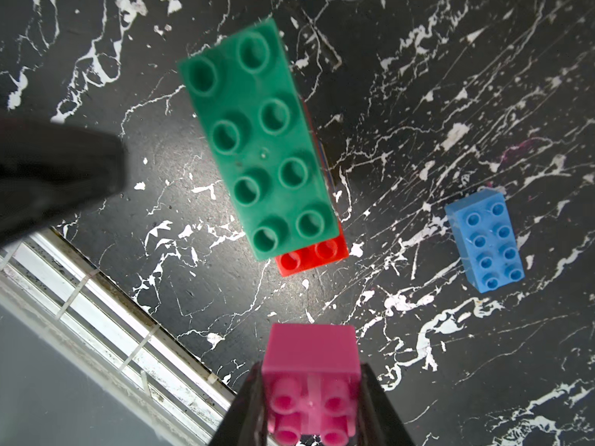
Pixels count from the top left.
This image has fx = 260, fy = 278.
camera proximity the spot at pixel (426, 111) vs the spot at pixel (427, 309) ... The spot at pixel (426, 111)
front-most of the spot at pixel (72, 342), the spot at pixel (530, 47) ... The spot at pixel (530, 47)
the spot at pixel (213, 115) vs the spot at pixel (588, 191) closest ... The spot at pixel (213, 115)
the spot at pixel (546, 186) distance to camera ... 6.9 inches
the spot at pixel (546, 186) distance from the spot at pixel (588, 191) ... 1.2 inches
